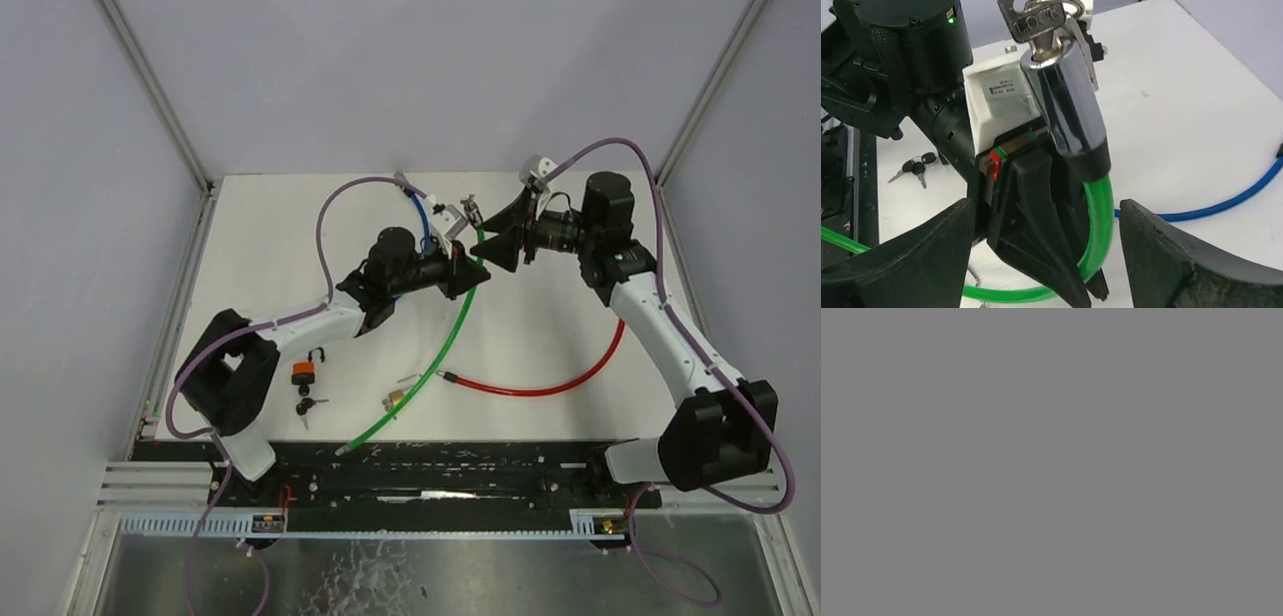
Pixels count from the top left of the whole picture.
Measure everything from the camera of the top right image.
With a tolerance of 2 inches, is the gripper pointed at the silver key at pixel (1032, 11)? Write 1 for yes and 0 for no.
0
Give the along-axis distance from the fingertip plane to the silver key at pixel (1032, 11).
3.3 centimeters in the pointing direction.
